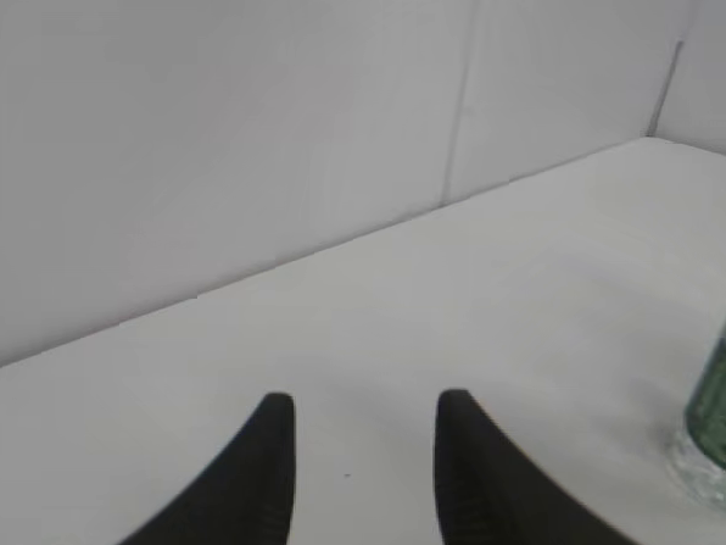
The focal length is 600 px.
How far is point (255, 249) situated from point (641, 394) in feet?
0.895

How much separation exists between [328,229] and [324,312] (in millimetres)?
125

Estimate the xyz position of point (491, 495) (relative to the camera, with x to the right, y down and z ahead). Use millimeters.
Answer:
(18, 30, 83)

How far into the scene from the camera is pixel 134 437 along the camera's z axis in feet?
0.914

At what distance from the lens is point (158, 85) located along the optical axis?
35.1 centimetres

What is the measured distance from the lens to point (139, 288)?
0.391m

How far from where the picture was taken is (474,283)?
43.7cm

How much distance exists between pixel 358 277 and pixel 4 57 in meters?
0.246

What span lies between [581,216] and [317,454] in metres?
0.419

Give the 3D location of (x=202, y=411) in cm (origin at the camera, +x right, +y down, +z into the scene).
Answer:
(-7.9, 6.8, 29.7)

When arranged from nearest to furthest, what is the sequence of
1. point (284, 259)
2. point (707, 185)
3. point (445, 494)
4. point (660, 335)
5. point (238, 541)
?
point (238, 541)
point (445, 494)
point (660, 335)
point (284, 259)
point (707, 185)

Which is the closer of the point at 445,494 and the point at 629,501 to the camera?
the point at 445,494

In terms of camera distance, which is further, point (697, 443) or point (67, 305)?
point (67, 305)

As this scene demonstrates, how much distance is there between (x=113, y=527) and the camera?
0.238 meters

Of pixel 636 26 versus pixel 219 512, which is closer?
pixel 219 512

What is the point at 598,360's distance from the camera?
37.6cm

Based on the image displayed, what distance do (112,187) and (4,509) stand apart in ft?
0.608

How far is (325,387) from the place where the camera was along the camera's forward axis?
12.55 inches

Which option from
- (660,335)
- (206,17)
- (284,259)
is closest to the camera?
(206,17)

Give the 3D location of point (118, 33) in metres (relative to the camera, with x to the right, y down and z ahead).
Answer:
(-0.133, -0.130, 0.325)

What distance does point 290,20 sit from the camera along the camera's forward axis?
0.393 m

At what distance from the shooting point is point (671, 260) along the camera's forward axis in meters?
0.521

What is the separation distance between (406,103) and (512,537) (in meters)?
0.459
